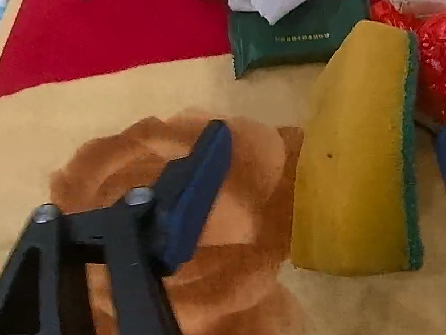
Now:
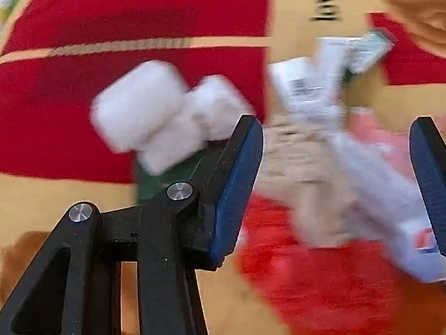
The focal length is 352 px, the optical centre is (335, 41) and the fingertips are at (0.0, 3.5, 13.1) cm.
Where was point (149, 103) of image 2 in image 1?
out of view
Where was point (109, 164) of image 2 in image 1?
[195, 36]
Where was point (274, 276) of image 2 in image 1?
out of view
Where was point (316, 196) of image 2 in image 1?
out of view
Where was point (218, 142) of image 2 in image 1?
out of view
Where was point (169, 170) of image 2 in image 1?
[282, 18]
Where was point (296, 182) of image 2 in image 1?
out of view
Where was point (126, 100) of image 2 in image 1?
out of view
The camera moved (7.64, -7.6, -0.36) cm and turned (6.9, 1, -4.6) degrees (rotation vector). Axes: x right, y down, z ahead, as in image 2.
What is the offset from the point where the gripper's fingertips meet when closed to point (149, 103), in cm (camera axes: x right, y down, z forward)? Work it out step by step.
In image 1: out of view, so can't triangulate
Estimated depth ≈ 18.1 cm
Right of the camera ≈ -10.8 cm
Down from the camera ≈ 3.6 cm
From the fingertips = (right, down, depth) - fingertips = (-10.8, 3.6, 18.1) - (0.0, 3.5, 13.1) = (-10.8, 0.1, 5.0) cm
If I closed now, would that point be between the fingertips? no
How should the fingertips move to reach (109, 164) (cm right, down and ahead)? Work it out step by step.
In image 1: (195, 36)
Lens distortion: too large to triangulate
Estimated depth ≈ 21.0 cm
Right of the camera ≈ -16.8 cm
Down from the camera ≈ 9.1 cm
From the fingertips = (right, down, depth) - fingertips = (-16.8, 9.1, 21.0) - (0.0, 3.5, 13.1) = (-16.8, 5.6, 7.9) cm
If I closed now, would that point be between the fingertips? no
